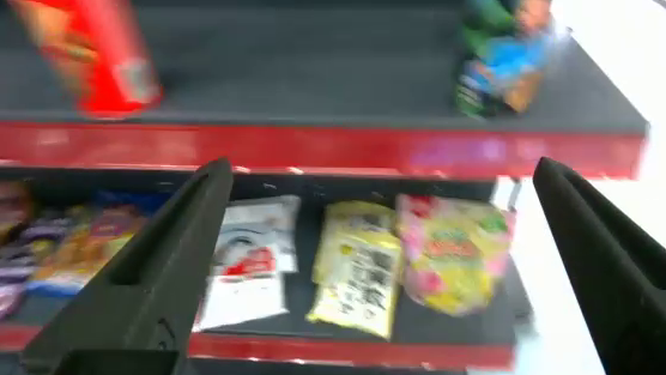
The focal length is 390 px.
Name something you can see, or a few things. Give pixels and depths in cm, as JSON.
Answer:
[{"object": "shelf-top red can", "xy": [89, 41], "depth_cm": 31.2}]

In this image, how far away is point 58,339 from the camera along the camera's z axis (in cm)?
6.6

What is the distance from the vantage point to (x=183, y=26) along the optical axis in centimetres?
53.5

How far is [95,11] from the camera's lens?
11.84 inches

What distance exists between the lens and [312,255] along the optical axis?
2.477 feet

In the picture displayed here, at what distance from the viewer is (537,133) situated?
0.32m

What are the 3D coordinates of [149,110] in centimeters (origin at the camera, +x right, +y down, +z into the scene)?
(-16.9, -7.1, 36.9)

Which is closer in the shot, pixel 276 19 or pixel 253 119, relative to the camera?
pixel 253 119

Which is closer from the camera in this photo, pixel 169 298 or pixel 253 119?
pixel 169 298

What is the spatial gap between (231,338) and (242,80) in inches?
17.52

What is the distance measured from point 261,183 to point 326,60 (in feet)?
1.43

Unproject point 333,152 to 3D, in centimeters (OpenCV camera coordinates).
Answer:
(0.0, -3.1, 34.7)

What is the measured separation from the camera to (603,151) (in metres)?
0.33

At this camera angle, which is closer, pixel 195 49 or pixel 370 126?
pixel 370 126

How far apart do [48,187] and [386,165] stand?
0.87 m

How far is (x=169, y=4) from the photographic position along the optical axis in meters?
0.59

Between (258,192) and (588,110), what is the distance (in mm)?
640

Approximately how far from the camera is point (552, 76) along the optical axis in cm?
38.5
